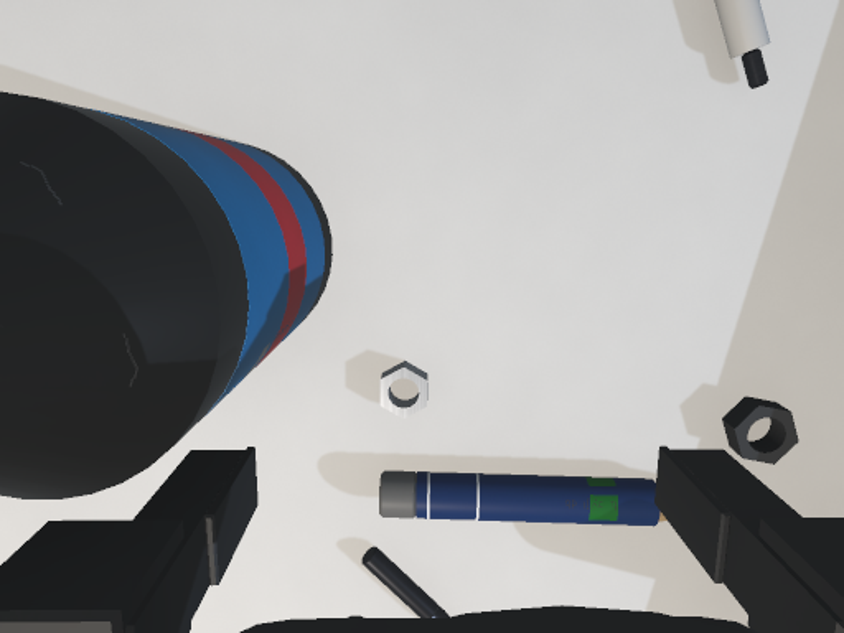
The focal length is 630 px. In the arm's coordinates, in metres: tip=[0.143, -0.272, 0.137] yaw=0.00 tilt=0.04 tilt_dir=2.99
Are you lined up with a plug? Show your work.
Plug: pixel (745, 37)
Going straight down, the gripper lands at: (451, 373)
Error right in the image ≈ 0.086 m
Error up in the image ≈ 0.108 m
Image right, in the arm's axes = (cos(yaw), sin(yaw)) = (cos(0.00), sin(0.00)) = (1.000, 0.000)
Image up, in the arm's axes = (-sin(yaw), cos(yaw)) = (0.000, 1.000)
Move = error right * image right + error up * image up = 0.086 * (1.000, 0.000) + 0.108 * (0.000, 1.000) = (0.086, 0.108) m
Goal = tip + move = (0.143, -0.272) + (0.086, 0.108) = (0.229, -0.164) m
Length of the move = sqrt(0.086^2 + 0.108^2) = 0.138 m
Lined up (within 0.02 m)? 0.138 >= 0.02, so no
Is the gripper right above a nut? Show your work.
Nut: pixel (401, 404)
Going straight down, the gripper lands at: (451, 373)
Error right in the image ≈ -0.017 m
Error up in the image ≈ -0.010 m
Image right, in the arm's axes = (cos(yaw), sin(yaw)) = (cos(0.00), sin(0.00)) = (1.000, 0.000)
Image up, in the arm's axes = (-sin(yaw), cos(yaw)) = (0.000, 1.000)
Move = error right * image right + error up * image up = -0.017 * (1.000, 0.000) + (-0.010) * (0.000, 1.000) = (-0.017, -0.010) m
Goal = tip + move = (0.143, -0.272) + (-0.017, -0.010) = (0.126, -0.282) m
Length of the move = sqrt((-0.017)^2 + (-0.010)^2) = 0.01972 m
Lined up (within 0.02 m)? 0.01972 < 0.02, so yes
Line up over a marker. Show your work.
Marker: pixel (518, 498)
Going straight down, the gripper lands at: (451, 373)
Error right in the image ≈ 0.023 m
Error up in the image ≈ -0.039 m
Image right, in the arm's axes = (cos(yaw), sin(yaw)) = (cos(0.00), sin(0.00)) = (1.000, 0.000)
Image up, in the arm's axes = (-sin(yaw), cos(yaw)) = (0.000, 1.000)
Move = error right * image right + error up * image up = 0.023 * (1.000, 0.000) + (-0.039) * (0.000, 1.000) = (0.023, -0.039) m
Goal = tip + move = (0.143, -0.272) + (0.023, -0.039) = (0.166, -0.311) m
Length of the move = sqrt(0.023^2 + (-0.039)^2) = 0.045 m
Already lined up (within 0.02 m)? 0.045 >= 0.02, so no
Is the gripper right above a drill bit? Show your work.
Drill bit: pixel (401, 584)
Going straight down, the gripper lands at: (451, 373)
Error right in the image ≈ -0.017 m
Error up in the image ≈ -0.078 m
Image right, in the arm's axes = (cos(yaw), sin(yaw)) = (cos(0.00), sin(0.00)) = (1.000, 0.000)
Image up, in the arm's axes = (-sin(yaw), cos(yaw)) = (0.000, 1.000)
Move = error right * image right + error up * image up = -0.017 * (1.000, 0.000) + (-0.078) * (0.000, 1.000) = (-0.017, -0.078) m
Goal = tip + move = (0.143, -0.272) + (-0.017, -0.078) = (0.126, -0.350) m
Length of the move = sqrt((-0.017)^2 + (-0.078)^2) = 0.080 m
Lined up (within 0.02 m)? 0.080 >= 0.02, so no
